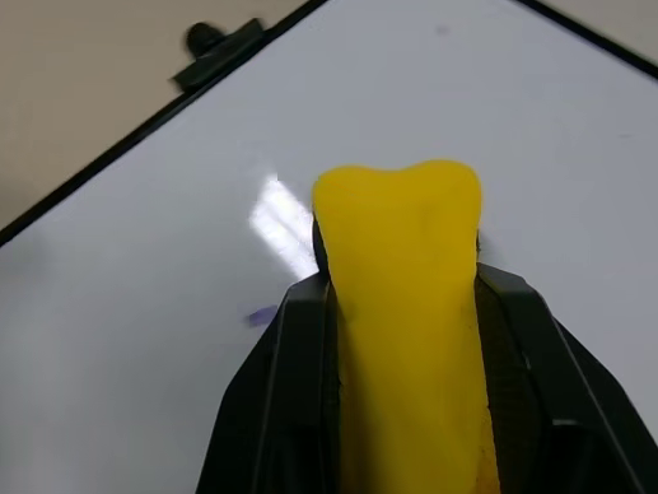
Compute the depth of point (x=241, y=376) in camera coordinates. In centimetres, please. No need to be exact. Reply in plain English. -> The camera is separated from point (x=241, y=376) by 7 cm.
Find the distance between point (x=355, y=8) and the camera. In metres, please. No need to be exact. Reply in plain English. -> Point (x=355, y=8) has a depth from the camera of 0.15 m.
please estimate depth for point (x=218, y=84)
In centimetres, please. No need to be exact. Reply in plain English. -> Point (x=218, y=84) sits 15 cm from the camera.
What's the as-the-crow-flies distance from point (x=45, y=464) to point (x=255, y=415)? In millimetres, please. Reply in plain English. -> The Euclidean distance from point (x=45, y=464) to point (x=255, y=415) measures 72 mm.
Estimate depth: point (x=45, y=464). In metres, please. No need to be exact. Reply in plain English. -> The distance between the lens and point (x=45, y=464) is 0.11 m.
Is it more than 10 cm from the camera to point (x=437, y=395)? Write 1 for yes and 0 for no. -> 0
